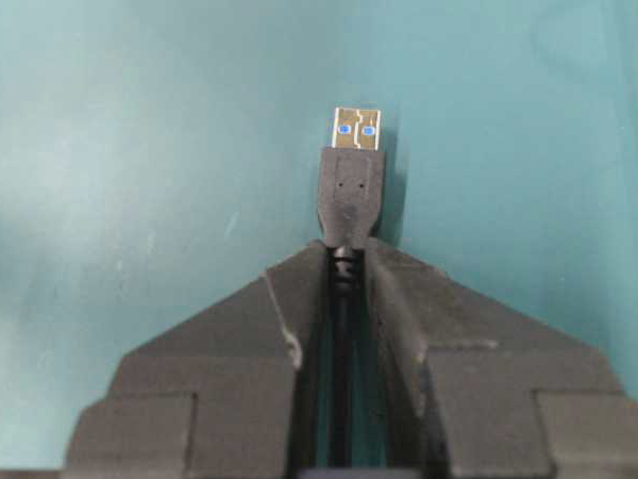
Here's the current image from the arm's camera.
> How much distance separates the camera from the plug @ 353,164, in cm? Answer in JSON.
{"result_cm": 15.8}
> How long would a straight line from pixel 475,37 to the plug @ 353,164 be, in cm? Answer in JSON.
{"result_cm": 3.9}
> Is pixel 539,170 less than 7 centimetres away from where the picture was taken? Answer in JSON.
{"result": false}
